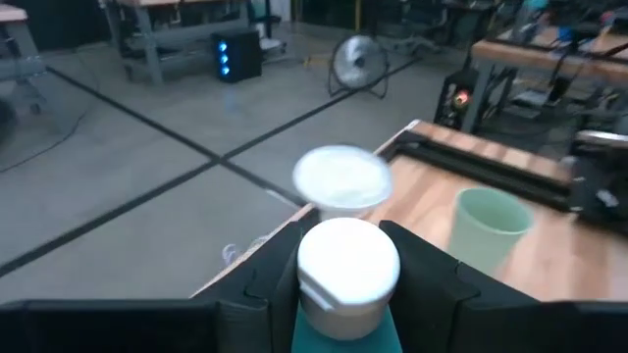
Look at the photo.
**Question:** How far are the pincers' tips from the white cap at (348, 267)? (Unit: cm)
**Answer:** 2.6 cm.

